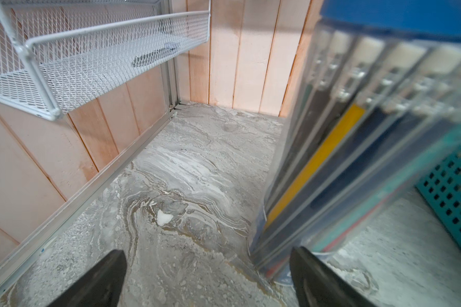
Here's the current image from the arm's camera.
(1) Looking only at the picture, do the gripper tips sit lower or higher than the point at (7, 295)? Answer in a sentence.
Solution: In the picture, the gripper tips appear higher than the point at (7, 295).
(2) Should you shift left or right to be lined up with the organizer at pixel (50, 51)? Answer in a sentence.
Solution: The organizer at pixel (50, 51) is positioned to the gripper's left.
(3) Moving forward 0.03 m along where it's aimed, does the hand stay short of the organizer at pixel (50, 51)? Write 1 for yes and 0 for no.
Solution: 1
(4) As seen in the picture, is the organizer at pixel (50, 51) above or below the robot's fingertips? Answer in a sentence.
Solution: In the picture, the organizer at pixel (50, 51) is above the robot's fingertips.
